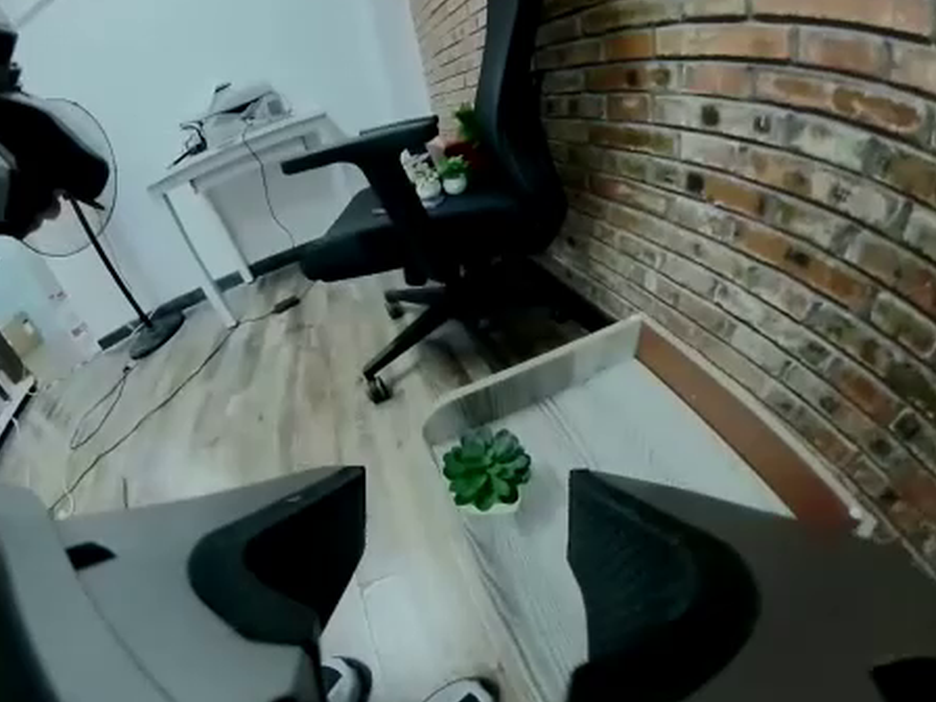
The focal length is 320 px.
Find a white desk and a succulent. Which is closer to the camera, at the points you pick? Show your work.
White desk: pixel (253, 151), depth ≈ 103.0 cm
Succulent: pixel (487, 469), depth ≈ 23.9 cm
Comparison: 23.9 < 103.0
Closer to the camera: succulent
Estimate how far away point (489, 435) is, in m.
0.26
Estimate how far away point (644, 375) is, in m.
0.36
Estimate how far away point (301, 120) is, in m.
1.03
